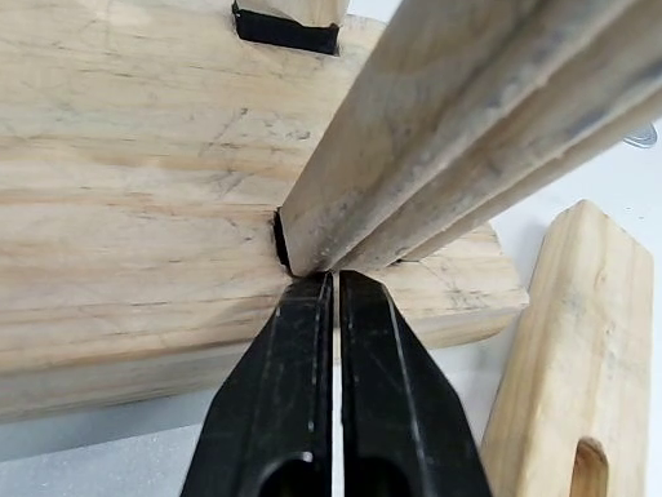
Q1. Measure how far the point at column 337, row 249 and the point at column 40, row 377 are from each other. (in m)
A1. 0.065 meters

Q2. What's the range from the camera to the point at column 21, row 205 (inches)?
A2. 3.6 inches

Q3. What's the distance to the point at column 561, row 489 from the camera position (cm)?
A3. 9.9 centimeters

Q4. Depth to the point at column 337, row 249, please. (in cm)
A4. 8.7 centimeters

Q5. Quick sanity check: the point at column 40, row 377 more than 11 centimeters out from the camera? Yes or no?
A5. No

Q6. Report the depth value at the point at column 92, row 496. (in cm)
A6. 8.7 centimeters

